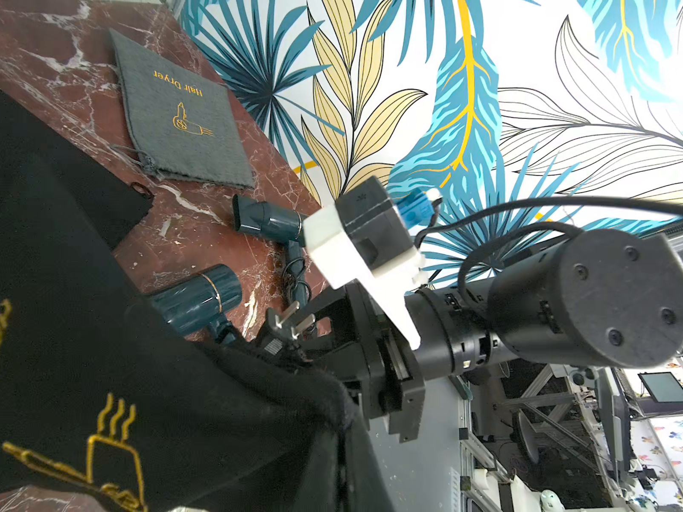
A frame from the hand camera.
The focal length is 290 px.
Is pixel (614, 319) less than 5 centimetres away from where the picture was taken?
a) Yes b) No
b
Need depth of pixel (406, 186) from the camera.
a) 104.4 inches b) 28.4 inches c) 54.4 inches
b
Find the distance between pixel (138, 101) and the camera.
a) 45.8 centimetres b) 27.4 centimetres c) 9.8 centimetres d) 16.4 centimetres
a
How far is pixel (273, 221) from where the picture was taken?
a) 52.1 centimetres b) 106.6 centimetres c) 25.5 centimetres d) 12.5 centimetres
a
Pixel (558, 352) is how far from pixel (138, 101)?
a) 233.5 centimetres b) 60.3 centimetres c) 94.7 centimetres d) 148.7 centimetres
b
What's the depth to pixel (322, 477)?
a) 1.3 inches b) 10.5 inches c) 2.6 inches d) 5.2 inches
c
